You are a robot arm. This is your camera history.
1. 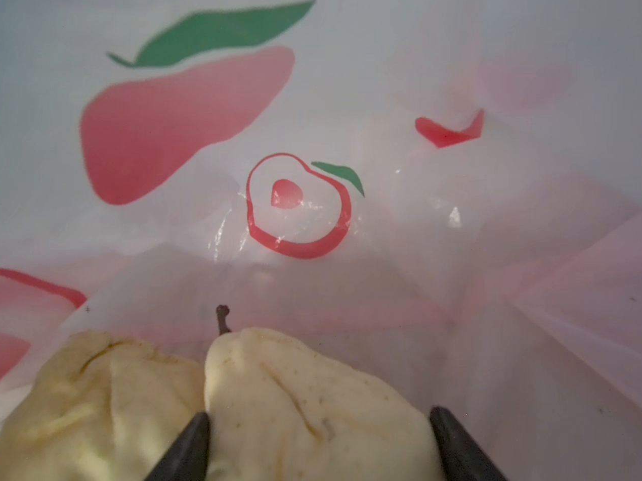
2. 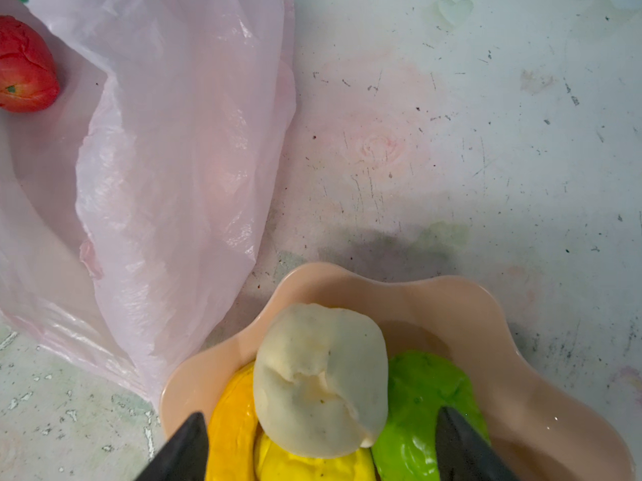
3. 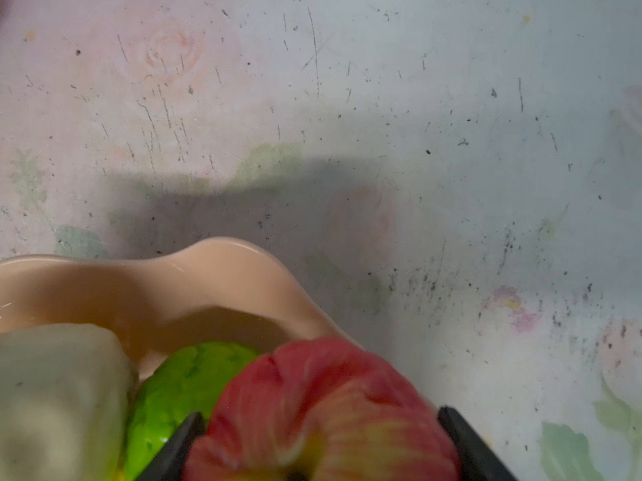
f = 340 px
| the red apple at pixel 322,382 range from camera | 75 millimeters. |
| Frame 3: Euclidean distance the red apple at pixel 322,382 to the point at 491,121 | 183 millimeters. |
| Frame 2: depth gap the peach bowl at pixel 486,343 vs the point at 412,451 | 36 millimeters. |
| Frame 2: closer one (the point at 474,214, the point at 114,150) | The point at 114,150. |
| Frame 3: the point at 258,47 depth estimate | 204 millimeters. |
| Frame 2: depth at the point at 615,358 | 246 millimeters. |
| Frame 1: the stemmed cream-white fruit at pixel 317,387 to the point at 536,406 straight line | 76 millimeters. |
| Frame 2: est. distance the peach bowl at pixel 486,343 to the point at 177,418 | 183 millimeters. |
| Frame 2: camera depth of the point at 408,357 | 197 millimeters. |
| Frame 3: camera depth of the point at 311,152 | 200 millimeters. |
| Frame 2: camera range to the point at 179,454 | 77 millimeters. |
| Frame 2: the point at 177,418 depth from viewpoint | 193 millimeters. |
